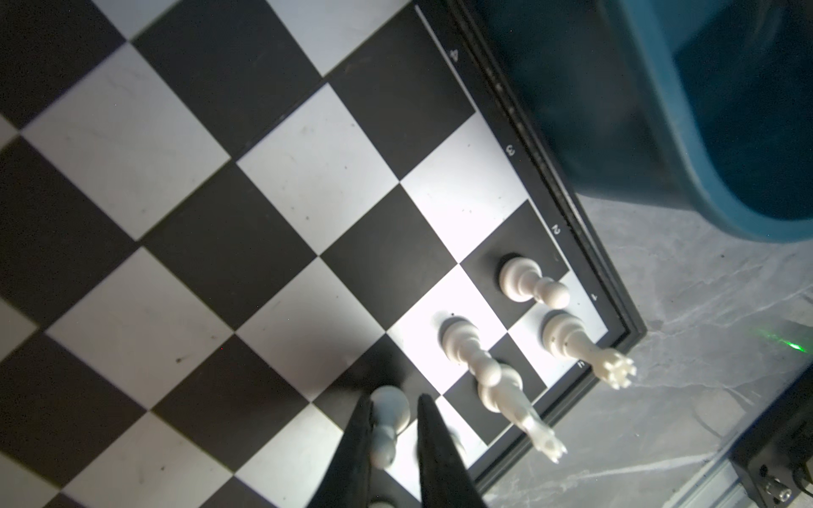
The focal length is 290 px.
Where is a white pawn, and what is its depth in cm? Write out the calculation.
Pixel: (523, 284)
Endpoints: (499, 275), (568, 289)
Size in pixels = √((568 - 499)² + (289 - 275)²) = 70 px
True size ≈ 2.3 cm
Depth = focal length × true size / size in pixels = 290 × 2.3 / 70 = 9.5 cm
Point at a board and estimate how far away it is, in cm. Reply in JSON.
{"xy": [280, 178], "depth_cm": 8.8}
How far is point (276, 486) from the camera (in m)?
0.105
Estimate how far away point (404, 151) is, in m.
0.095
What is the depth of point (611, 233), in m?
0.143
